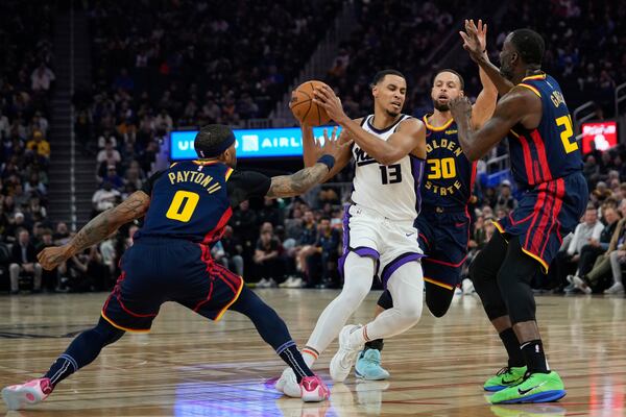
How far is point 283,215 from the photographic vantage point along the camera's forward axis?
24141 mm

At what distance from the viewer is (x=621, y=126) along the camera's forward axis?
24062mm

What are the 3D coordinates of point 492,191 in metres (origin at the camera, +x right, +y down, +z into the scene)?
(3.62, -0.35, 21.36)

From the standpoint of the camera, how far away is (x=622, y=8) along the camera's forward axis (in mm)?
29078

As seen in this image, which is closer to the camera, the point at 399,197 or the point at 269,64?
the point at 399,197

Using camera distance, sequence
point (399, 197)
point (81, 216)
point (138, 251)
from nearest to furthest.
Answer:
point (138, 251), point (399, 197), point (81, 216)

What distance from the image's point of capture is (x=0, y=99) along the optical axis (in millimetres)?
27812

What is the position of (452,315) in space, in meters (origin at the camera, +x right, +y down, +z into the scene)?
(1.70, 1.31, 12.98)

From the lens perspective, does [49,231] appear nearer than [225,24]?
Yes

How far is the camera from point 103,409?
5816 millimetres

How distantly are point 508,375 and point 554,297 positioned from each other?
415 inches

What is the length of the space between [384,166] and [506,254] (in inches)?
48.1

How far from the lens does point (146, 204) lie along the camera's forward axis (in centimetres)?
621

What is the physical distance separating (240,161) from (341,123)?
17.1 meters

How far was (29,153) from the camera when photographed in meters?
25.9

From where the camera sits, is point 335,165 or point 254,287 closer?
point 335,165

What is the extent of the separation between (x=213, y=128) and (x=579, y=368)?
3144 millimetres

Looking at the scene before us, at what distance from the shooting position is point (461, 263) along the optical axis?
7613 mm

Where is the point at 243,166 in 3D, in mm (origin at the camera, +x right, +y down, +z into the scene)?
(-1545, -941, 23656)

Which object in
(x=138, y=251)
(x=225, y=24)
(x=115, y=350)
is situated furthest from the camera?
(x=225, y=24)

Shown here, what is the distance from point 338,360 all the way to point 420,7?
28.3 metres

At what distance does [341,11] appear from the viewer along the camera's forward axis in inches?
1350

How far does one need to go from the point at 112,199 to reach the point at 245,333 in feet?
43.9
